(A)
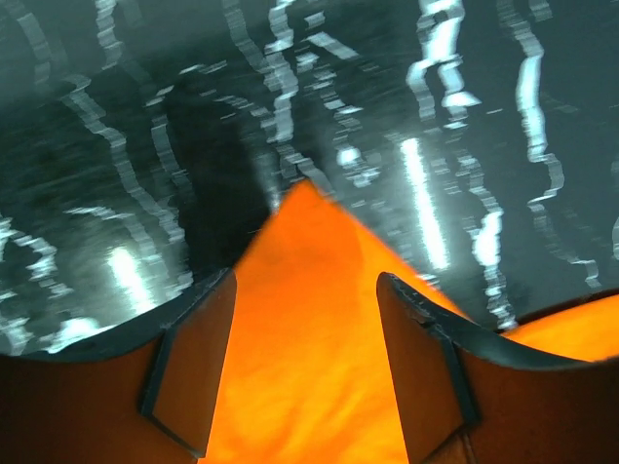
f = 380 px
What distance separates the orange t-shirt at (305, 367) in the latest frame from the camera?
Approx. 177 millimetres.

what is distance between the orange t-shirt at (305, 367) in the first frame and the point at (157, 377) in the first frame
Approx. 111 millimetres.

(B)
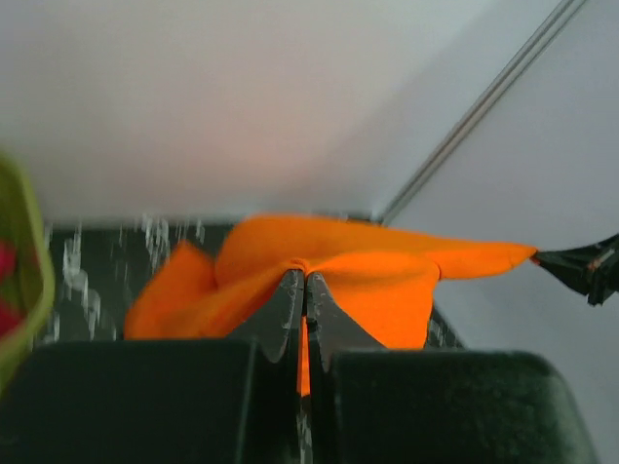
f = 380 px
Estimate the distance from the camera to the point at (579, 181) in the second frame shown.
Approx. 738 millimetres.

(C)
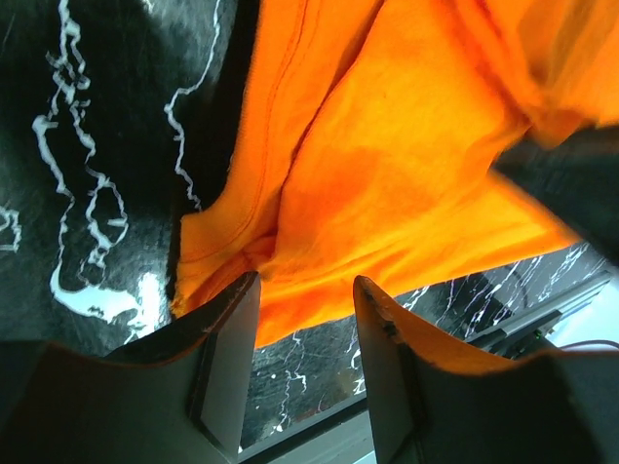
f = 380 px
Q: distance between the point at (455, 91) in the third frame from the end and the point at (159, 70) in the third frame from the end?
Approx. 125 millimetres.

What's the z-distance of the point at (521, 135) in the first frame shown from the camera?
Approx. 180 millimetres.

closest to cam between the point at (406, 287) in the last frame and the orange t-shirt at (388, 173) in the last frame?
The orange t-shirt at (388, 173) in the last frame.

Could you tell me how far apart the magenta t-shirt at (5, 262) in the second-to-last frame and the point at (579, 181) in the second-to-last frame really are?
Approx. 946 millimetres.

